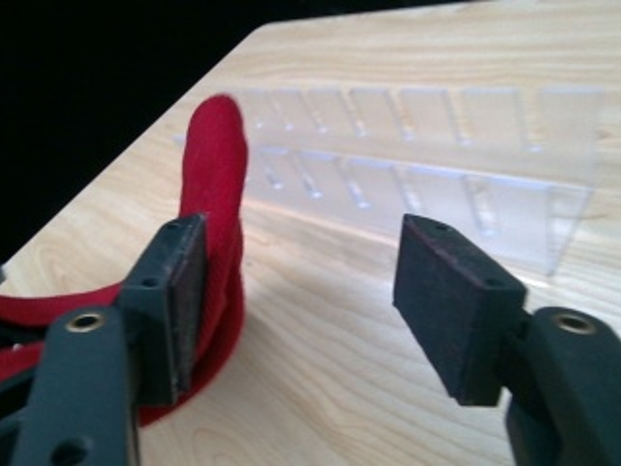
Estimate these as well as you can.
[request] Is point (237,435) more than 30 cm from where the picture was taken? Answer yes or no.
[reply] no
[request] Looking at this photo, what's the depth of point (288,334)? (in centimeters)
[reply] 26.6 cm, roughly.
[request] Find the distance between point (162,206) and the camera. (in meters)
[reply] 0.421 m or so.
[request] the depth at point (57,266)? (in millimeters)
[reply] Looks like 426 mm.
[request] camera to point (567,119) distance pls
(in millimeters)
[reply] The camera is 231 mm from point (567,119).
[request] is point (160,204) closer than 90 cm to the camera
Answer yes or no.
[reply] yes
